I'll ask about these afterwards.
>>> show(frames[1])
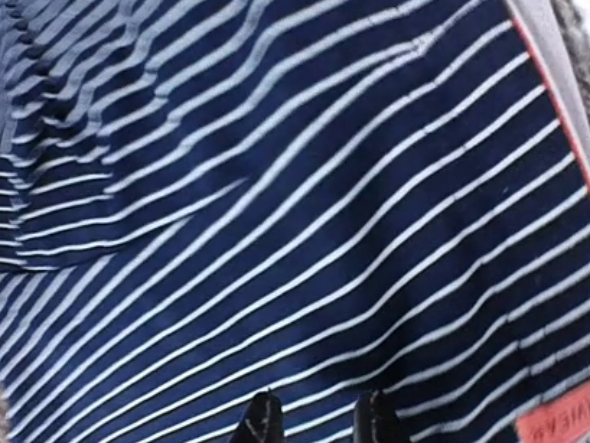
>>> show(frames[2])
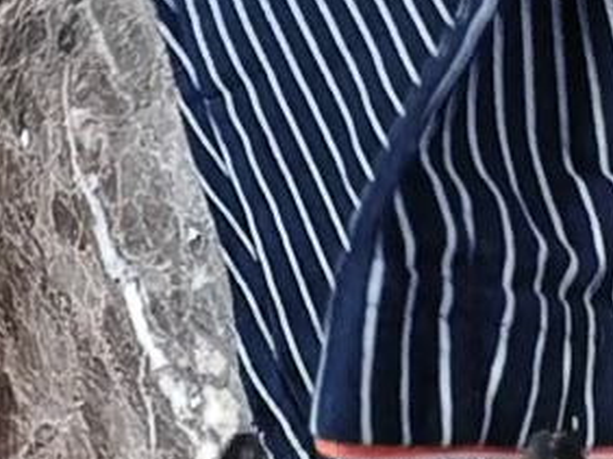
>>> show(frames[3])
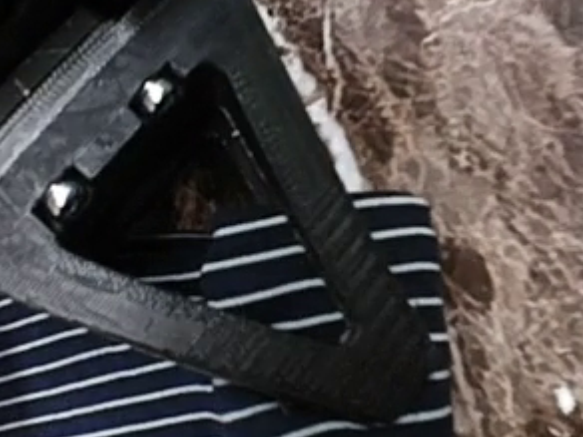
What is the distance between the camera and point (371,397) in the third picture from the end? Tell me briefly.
Close to 9.0 centimeters.

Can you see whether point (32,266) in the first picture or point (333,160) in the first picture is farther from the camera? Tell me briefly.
It's point (32,266) in the first picture.

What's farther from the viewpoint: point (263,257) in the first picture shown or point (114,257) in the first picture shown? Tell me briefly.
It would be point (114,257) in the first picture shown.

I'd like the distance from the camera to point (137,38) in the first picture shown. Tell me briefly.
11.4 centimeters from the camera.

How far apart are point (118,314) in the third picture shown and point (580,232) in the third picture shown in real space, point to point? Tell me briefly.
8.6 centimeters

